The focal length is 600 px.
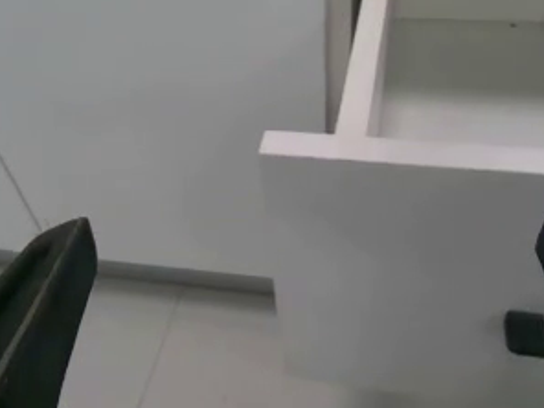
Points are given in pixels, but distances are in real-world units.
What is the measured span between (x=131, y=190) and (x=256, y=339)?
0.290m

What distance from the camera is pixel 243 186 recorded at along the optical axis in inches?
27.30

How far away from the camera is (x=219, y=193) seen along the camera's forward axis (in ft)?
2.320

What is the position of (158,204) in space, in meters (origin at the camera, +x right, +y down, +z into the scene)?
(-0.141, 0.002, 0.742)

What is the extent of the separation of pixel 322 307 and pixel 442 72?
14.70 inches

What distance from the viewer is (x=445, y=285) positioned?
32.9cm

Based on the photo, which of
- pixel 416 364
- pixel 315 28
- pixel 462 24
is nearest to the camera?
pixel 416 364

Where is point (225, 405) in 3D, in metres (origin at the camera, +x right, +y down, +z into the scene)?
(-0.066, 0.272, 0.793)

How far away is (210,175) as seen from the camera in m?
0.691

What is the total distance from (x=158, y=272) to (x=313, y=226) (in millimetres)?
639

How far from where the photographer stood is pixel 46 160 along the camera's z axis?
28.32 inches

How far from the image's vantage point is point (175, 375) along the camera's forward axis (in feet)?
2.723

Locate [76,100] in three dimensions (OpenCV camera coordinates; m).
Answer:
(-0.207, -0.108, 0.644)

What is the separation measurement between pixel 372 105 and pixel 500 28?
37.2 centimetres

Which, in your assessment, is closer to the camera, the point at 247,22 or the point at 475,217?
the point at 475,217

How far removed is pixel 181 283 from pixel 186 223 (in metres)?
0.213

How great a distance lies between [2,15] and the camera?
23.06 inches

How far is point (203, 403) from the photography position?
0.797 meters

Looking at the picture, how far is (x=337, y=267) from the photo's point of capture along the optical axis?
335mm

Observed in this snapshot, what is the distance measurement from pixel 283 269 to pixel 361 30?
0.670 feet

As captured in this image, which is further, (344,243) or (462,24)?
(462,24)

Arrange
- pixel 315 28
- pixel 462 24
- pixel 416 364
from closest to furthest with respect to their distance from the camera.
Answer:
1. pixel 416 364
2. pixel 315 28
3. pixel 462 24

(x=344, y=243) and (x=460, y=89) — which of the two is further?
(x=460, y=89)
